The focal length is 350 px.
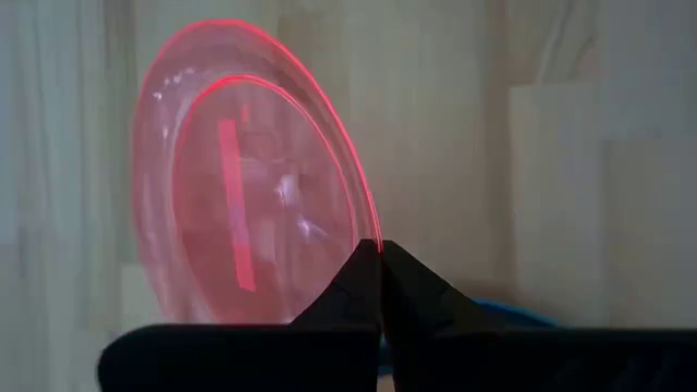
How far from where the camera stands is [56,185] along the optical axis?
27.0 cm

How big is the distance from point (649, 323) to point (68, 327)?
38.8 centimetres

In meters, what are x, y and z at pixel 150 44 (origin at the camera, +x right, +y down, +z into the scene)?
(-0.146, -0.113, 0.254)

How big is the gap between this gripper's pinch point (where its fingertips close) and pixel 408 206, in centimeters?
11.1

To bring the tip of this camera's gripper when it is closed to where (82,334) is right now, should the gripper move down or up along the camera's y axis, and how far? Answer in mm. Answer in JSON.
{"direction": "down", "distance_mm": 84}

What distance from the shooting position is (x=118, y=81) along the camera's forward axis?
0.260m

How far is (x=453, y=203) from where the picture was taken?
0.212 metres

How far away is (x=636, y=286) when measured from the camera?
0.192 meters

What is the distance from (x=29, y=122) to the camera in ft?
0.904

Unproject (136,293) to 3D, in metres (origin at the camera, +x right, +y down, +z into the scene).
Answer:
(-0.157, 0.069, 0.255)

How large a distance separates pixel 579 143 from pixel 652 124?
0.037m

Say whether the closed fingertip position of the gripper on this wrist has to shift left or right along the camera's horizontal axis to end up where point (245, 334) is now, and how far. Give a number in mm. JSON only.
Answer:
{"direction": "left", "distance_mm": 21}

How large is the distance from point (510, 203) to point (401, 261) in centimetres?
14.2

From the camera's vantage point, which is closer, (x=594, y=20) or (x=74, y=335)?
(x=594, y=20)

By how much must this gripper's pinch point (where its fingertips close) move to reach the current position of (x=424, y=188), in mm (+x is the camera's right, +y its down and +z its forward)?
(34, -25, 106)

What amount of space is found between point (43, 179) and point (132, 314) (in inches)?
5.11

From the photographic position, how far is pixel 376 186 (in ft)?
0.726

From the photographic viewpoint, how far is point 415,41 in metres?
0.217

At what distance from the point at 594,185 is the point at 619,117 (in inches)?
1.59

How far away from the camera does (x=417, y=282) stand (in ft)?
0.252

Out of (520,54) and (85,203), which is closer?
(520,54)

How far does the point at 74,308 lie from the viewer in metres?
0.266

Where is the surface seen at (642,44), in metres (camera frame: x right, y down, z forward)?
(0.160, -0.085, 0.192)

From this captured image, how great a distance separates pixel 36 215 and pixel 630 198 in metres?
0.410

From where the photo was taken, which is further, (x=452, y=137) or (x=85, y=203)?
(x=85, y=203)
